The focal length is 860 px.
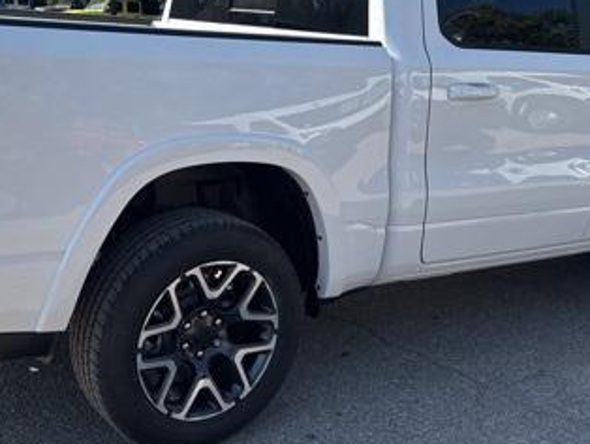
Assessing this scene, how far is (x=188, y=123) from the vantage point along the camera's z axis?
2.78 metres

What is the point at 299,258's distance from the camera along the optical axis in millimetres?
3497

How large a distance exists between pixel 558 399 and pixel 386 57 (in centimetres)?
164

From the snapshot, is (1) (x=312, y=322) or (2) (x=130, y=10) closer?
(1) (x=312, y=322)

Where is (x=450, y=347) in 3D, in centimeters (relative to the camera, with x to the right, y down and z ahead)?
(74, 59, 426)

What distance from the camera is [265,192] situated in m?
3.43

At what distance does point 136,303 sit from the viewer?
2.83 metres

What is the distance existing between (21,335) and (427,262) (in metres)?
1.67

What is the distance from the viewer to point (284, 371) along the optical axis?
331 centimetres

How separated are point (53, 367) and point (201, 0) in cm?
198

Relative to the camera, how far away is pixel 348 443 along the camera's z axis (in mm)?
3315

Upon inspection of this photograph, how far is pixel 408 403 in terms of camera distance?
144 inches

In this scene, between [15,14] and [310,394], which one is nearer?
[15,14]

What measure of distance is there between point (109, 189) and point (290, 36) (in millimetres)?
886

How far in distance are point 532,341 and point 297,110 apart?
2040 millimetres

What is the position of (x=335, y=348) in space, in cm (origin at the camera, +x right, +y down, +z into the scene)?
(19, 60, 416)

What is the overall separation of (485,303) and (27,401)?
254cm

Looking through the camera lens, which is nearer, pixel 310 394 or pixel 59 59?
pixel 59 59

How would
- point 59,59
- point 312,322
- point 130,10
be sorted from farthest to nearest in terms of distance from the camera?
point 130,10, point 312,322, point 59,59

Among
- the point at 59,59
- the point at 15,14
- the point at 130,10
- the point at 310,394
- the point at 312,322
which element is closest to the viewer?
the point at 59,59

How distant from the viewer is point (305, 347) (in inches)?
164

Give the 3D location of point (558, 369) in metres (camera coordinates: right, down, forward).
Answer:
(1.20, 0.66, 4.06)

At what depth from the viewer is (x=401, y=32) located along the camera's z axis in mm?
3313
